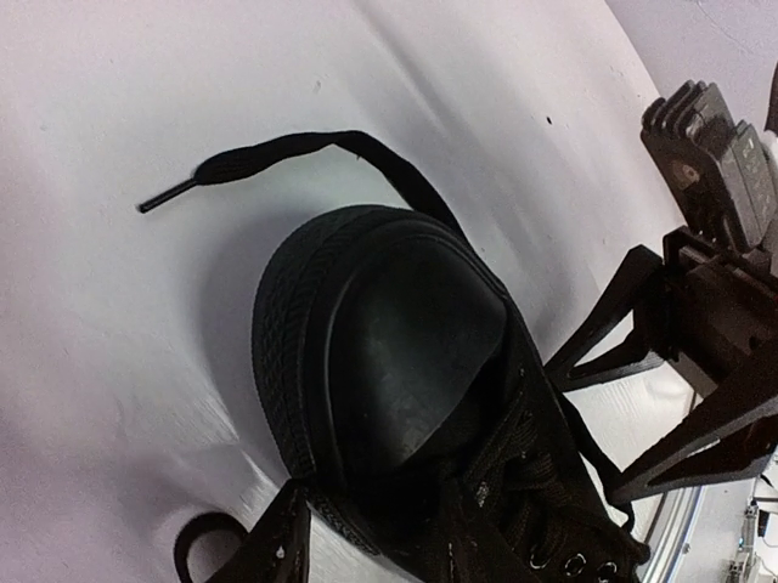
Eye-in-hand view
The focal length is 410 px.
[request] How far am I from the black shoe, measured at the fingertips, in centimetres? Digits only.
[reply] 2.2
